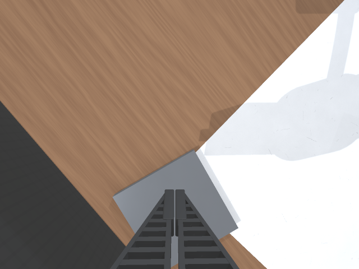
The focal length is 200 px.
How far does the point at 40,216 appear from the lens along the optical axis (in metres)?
0.417

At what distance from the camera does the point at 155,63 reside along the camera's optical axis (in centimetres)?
23.1

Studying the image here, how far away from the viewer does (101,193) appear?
236 mm

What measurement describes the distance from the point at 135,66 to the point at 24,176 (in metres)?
0.405

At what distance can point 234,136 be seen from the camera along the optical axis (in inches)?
9.45

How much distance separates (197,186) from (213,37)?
171 millimetres

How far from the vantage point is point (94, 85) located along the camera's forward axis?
229mm

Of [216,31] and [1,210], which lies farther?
[1,210]

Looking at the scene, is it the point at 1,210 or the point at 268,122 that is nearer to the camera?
the point at 268,122

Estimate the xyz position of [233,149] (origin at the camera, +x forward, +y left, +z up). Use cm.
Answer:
(24.1, -6.3, -1.8)

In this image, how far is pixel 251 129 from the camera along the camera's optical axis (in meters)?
0.241

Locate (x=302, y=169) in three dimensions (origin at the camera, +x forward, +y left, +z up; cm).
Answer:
(24.6, -14.9, -4.2)

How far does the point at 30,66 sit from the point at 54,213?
35.8 cm

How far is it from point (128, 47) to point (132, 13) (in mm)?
38

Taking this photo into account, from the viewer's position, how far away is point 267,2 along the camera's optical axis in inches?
9.19

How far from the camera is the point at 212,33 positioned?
23.2 cm
